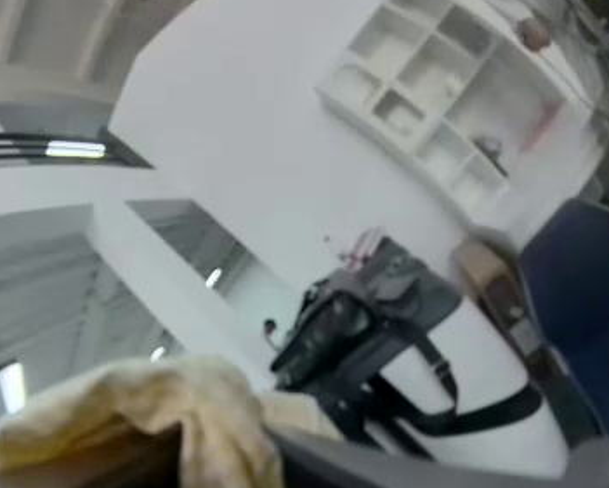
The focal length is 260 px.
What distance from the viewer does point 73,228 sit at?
1.076 meters

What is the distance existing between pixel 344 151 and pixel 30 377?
3.655 m

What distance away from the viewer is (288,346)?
575mm

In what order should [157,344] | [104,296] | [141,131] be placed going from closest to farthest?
[104,296]
[141,131]
[157,344]

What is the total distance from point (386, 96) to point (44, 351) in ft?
11.674

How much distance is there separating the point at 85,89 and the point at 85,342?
12.328ft

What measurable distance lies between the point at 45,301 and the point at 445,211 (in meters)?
2.972

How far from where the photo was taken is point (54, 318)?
1.547 metres

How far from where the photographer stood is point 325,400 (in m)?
0.530

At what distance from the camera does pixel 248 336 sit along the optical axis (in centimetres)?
118.6

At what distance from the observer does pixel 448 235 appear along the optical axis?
1686 mm

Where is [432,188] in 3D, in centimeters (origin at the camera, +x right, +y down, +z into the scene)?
(77.5, -34.3, 161.7)

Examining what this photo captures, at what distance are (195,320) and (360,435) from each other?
2.823 ft

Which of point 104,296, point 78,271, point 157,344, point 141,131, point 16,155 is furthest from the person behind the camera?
point 157,344

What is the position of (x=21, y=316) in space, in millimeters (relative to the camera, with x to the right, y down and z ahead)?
(-2123, 475, 1174)

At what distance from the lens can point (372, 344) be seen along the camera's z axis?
1.788 feet

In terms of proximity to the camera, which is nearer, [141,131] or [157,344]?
[141,131]

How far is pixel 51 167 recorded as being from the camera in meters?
1.088

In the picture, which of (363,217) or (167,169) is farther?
(167,169)

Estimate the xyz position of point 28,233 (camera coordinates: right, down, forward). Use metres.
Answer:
(-1.275, -0.122, 0.805)

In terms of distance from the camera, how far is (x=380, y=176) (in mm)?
1729

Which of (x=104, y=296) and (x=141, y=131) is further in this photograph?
(x=141, y=131)

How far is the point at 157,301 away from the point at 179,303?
151 mm
